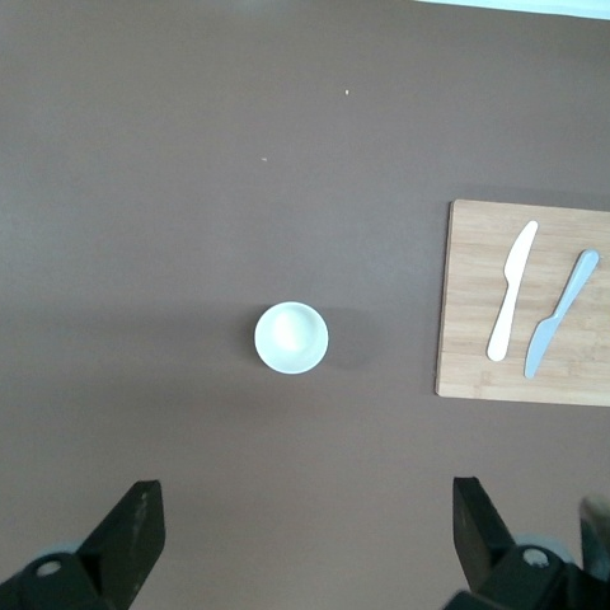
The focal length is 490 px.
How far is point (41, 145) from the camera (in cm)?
57.3
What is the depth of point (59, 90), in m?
0.57
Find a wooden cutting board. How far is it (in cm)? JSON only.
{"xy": [589, 367], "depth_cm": 59.8}
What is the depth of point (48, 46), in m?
0.57
